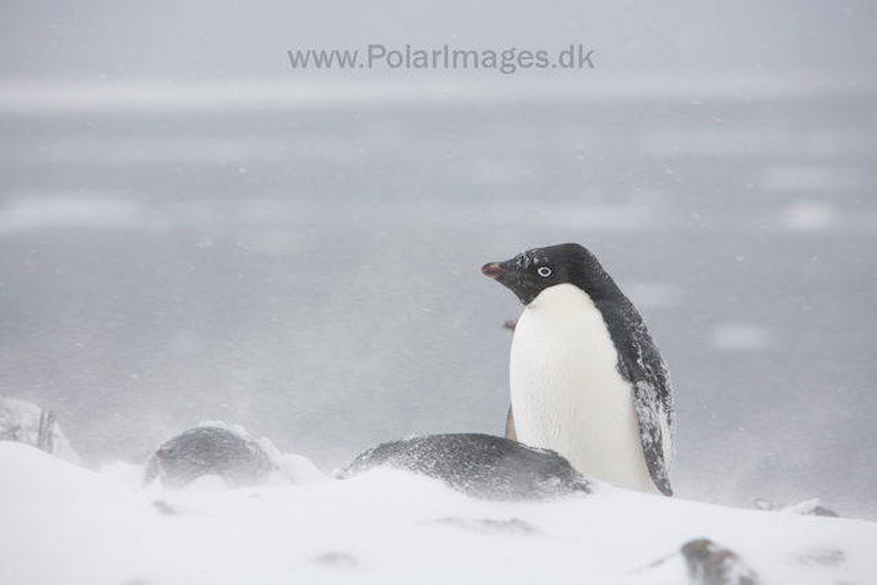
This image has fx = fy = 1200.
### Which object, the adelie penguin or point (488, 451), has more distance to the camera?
the adelie penguin

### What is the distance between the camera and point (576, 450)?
~2.5 m

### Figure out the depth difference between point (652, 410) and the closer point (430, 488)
~0.7 m

